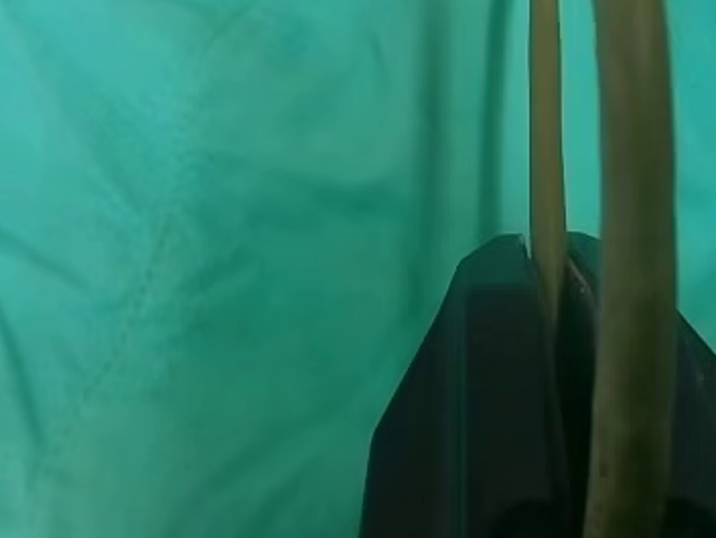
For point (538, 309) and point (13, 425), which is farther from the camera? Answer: Point (13, 425)
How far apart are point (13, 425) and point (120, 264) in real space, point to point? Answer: 0.028 metres
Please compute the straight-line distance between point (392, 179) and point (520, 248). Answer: 0.047 metres
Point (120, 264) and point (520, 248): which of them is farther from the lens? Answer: Point (120, 264)
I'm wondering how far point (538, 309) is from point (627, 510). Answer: 0.019 metres
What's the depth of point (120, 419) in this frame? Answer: 0.130 metres
